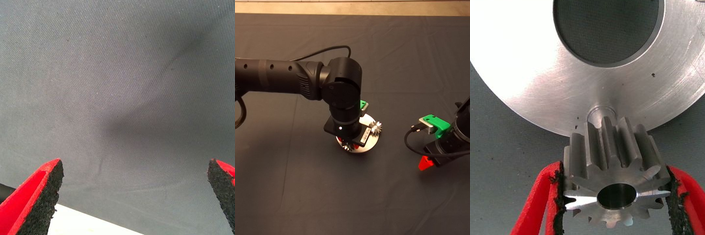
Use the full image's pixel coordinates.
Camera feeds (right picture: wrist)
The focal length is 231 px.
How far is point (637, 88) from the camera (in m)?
0.121
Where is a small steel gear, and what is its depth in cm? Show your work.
Position in the image: (612, 176)
Endpoints: (564, 167), (665, 167)
Size in pixels = 665 - 564 = 101 px
Real size ≈ 3.8 cm
Depth = focal length * real size / size in pixels = 231 * 3.8 / 101 = 8.7 cm
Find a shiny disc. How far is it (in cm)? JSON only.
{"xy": [529, 61], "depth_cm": 10.9}
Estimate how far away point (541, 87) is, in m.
0.116
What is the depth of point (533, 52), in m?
0.108
